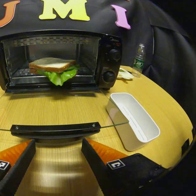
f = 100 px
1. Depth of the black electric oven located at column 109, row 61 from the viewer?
10.4 inches
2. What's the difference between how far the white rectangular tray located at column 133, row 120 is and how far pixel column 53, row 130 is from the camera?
4.6 inches
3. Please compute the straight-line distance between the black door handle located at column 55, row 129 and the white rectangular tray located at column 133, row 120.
7.5 inches
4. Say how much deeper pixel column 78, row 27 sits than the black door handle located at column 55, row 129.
15.1 inches
